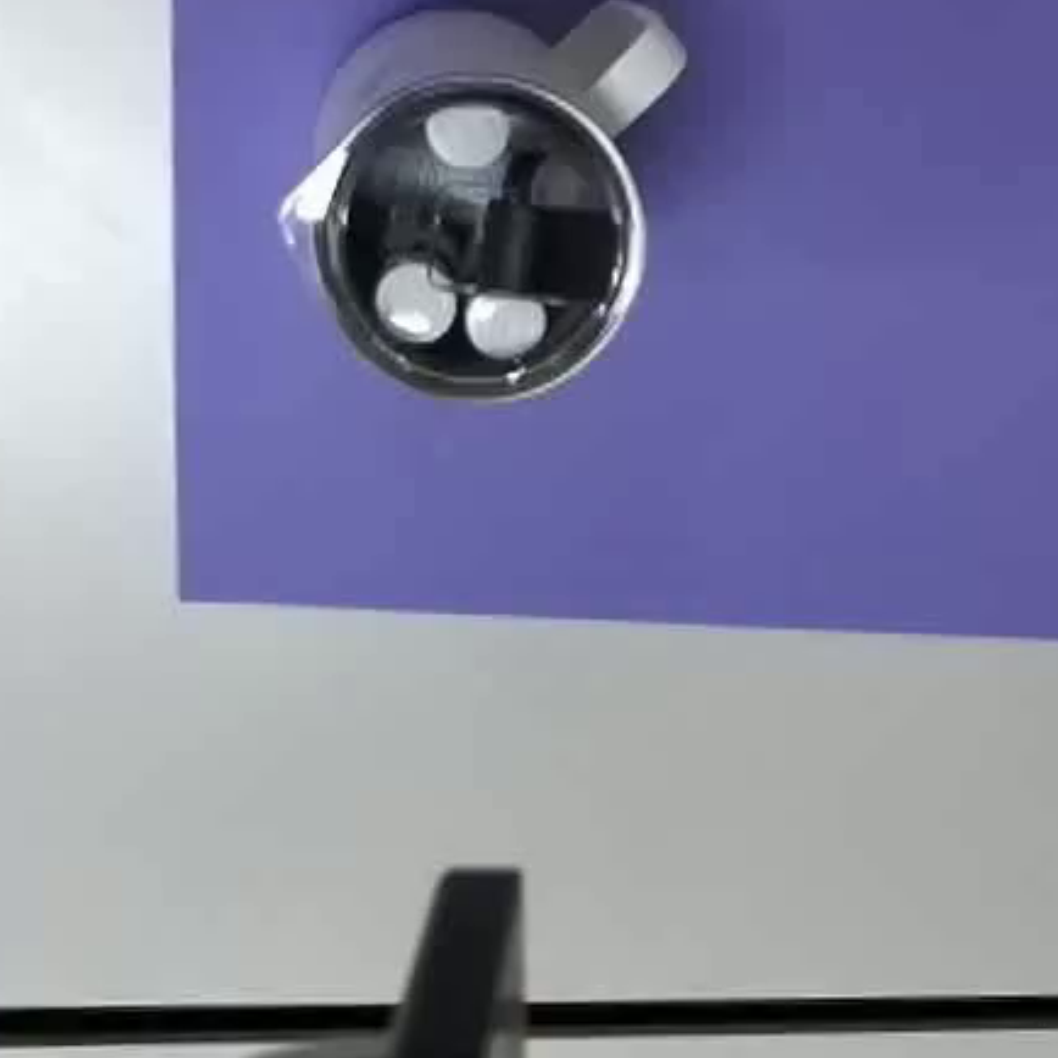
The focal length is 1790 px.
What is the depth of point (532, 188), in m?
0.478
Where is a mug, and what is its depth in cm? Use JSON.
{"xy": [466, 210], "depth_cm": 47.7}
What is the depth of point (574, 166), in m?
0.467
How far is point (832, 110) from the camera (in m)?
0.551
